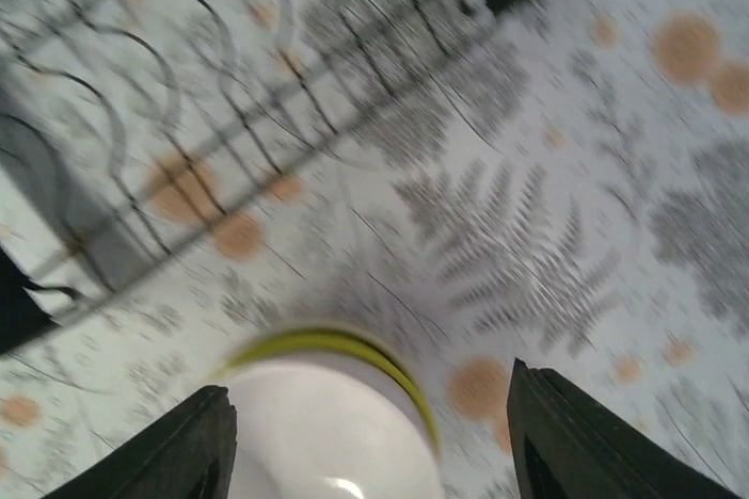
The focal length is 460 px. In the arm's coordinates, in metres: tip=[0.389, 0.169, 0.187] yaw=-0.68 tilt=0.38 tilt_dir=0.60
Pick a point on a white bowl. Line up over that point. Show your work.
White bowl: at (332, 440)
Going straight down, the gripper lands at: (340, 282)
Gap right in the picture ≈ -0.007 m
Gap up in the picture ≈ -0.066 m
Picture right, in the arm's axes = (cos(yaw), sin(yaw)) = (cos(-0.68), sin(-0.68)) = (0.778, -0.629)
Picture up, in the arm's axes = (-sin(yaw), cos(yaw)) = (0.629, 0.778)
Move = gap right * picture right + gap up * picture up = -0.007 * (0.778, -0.629) + (-0.066) * (0.629, 0.778) = (-0.047, -0.047) m
Goal = tip + move = (0.389, 0.169) + (-0.047, -0.047) = (0.342, 0.122) m
Distance to move = sqrt((-0.047)^2 + (-0.047)^2) = 0.066 m
Already lined up (within 0.02 m)? 0.066 >= 0.02, so no
